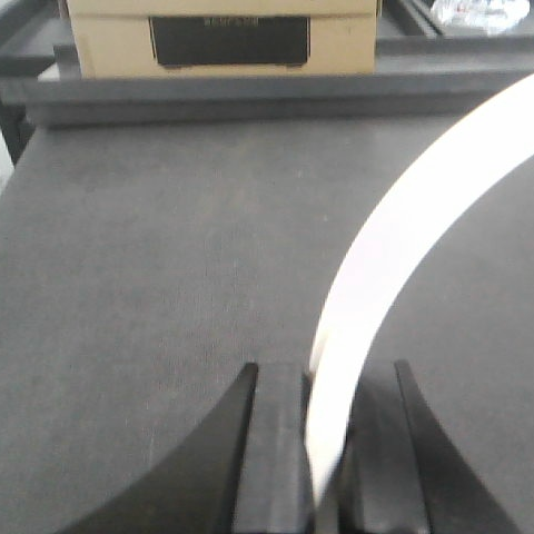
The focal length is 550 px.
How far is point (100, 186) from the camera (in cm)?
74.2
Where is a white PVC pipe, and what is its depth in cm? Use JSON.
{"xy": [417, 223], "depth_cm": 9.3}
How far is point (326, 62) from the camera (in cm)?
88.1
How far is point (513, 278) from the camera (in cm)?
62.7
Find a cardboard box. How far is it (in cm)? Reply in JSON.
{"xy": [223, 38], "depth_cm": 83.3}
